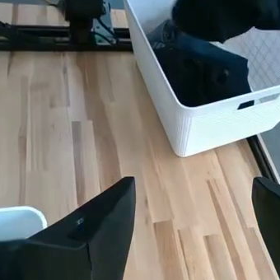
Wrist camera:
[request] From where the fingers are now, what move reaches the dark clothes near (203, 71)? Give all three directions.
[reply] right 4.8 centimeters, up 0.1 centimeters, forward 44.6 centimeters
